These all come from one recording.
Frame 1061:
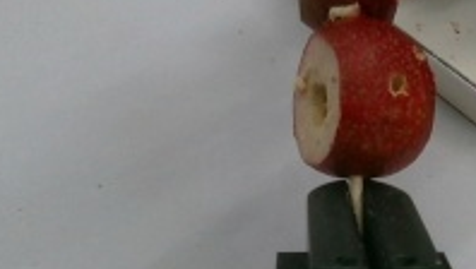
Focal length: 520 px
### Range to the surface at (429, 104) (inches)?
3.5 in

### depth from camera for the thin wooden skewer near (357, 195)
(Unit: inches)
3.7 in

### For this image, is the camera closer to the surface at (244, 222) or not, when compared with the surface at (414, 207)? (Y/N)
N

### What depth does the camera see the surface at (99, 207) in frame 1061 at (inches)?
5.9 in

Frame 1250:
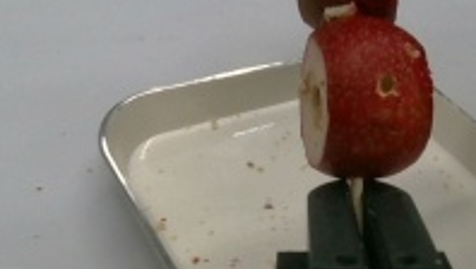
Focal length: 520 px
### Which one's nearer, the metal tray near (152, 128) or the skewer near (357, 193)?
the skewer

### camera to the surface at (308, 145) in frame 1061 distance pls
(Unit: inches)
3.9 in

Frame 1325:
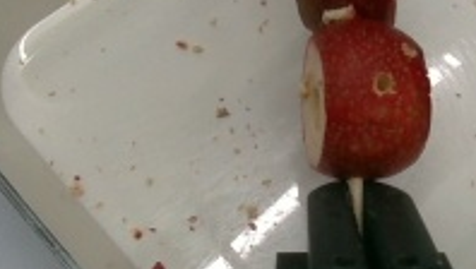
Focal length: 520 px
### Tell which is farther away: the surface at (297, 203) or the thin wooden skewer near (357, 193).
the surface at (297, 203)

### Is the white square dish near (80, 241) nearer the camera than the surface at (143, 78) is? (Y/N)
Y

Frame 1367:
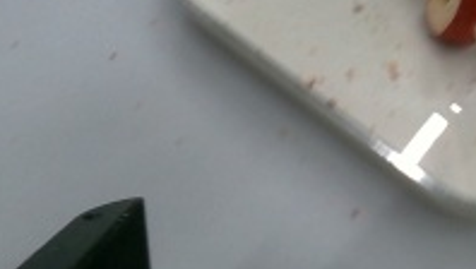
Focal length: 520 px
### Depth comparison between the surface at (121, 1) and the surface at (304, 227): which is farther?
the surface at (121, 1)

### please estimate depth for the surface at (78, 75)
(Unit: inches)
6.8 in

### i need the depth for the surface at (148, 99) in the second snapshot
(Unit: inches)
8.3 in

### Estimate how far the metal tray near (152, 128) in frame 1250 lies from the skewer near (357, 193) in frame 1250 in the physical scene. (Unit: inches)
5.1 in

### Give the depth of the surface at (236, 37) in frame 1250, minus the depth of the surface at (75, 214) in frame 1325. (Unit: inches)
6.6 in

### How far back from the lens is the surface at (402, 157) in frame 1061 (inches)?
3.6 in

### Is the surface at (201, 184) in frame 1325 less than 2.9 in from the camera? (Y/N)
N

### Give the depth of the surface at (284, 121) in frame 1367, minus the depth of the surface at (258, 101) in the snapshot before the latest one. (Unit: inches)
0.9 in

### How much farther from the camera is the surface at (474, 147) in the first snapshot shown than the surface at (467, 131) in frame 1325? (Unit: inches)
1.2 in

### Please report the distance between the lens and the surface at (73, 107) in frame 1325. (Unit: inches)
5.4 in

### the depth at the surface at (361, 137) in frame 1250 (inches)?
3.5 in

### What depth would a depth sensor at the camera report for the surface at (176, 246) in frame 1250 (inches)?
6.9 in

